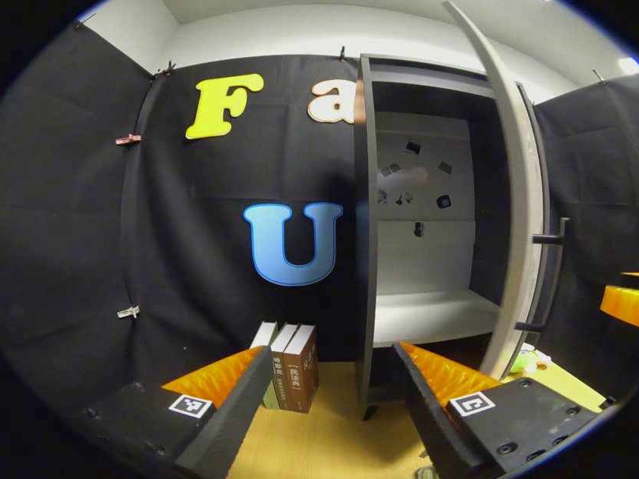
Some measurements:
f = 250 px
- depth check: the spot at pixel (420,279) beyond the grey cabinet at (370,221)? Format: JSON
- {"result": true}
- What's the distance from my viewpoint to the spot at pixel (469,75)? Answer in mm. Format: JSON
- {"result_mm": 372}
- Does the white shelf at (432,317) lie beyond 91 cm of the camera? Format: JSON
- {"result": false}
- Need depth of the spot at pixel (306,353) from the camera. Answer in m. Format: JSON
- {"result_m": 0.542}
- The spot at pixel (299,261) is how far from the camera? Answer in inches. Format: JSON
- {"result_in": 32.6}
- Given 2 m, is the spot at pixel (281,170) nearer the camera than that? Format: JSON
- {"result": true}
